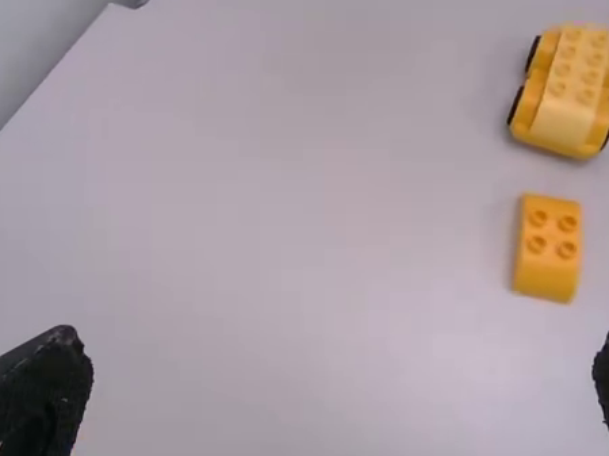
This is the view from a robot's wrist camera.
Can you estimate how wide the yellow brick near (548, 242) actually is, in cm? It measures about 3.3 cm.
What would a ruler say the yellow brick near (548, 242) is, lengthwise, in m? That's around 0.057 m.
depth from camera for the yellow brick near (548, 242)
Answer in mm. The yellow brick near (548, 242) sits about 293 mm away.
